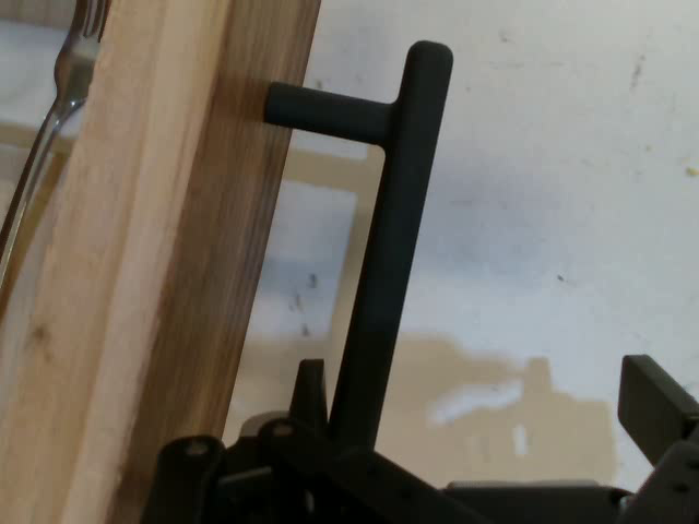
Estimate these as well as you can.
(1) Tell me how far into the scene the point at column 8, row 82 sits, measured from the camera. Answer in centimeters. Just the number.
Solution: 29
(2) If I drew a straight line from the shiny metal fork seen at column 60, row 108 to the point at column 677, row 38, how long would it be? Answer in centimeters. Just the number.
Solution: 26
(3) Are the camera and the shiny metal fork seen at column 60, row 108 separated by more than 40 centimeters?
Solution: No.
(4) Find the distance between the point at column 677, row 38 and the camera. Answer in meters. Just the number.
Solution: 0.28
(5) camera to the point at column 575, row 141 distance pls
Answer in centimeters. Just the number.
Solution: 28
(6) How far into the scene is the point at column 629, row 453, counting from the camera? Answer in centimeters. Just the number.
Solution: 26
